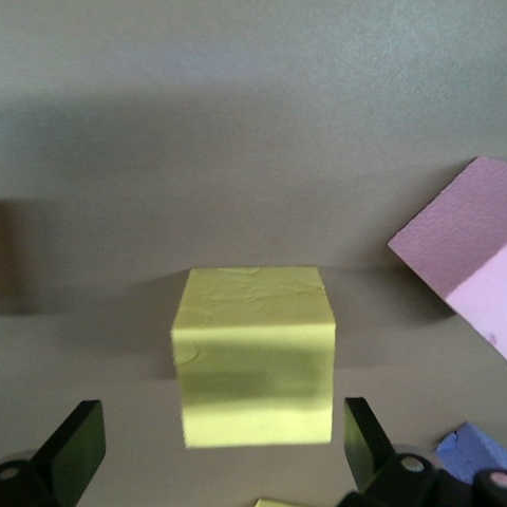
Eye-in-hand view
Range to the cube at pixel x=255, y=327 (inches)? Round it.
about 6 inches
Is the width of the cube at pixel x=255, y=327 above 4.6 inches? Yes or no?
no
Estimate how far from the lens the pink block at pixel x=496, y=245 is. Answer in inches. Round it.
about 6 inches
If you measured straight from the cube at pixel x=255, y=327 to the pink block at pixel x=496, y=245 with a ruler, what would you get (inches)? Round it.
about 4 inches
